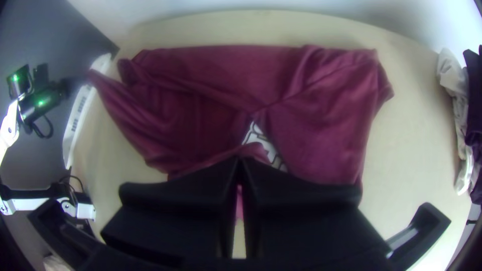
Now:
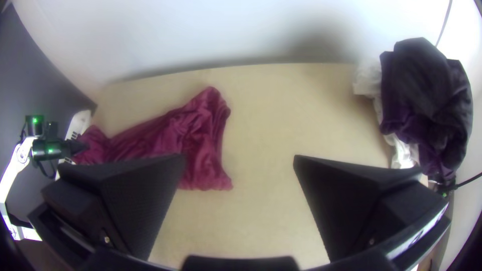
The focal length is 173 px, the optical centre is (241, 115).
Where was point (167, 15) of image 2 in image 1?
out of view
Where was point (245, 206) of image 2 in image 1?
hidden
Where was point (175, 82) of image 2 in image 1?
[220, 20]
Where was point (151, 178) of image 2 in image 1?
on the gripper
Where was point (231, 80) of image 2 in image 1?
[299, 26]
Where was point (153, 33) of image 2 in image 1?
out of view
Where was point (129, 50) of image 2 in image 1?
out of view
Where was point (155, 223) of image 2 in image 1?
on the gripper
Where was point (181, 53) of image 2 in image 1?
out of view
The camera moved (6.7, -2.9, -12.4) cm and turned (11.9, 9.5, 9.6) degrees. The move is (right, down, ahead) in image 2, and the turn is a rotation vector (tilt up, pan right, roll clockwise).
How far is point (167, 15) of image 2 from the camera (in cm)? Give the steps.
Match in image 1: out of view, so can't triangulate
Depth ≈ 46.9 cm
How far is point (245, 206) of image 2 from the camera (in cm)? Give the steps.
Match in image 1: hidden, so can't triangulate
Depth ≈ 30.3 cm
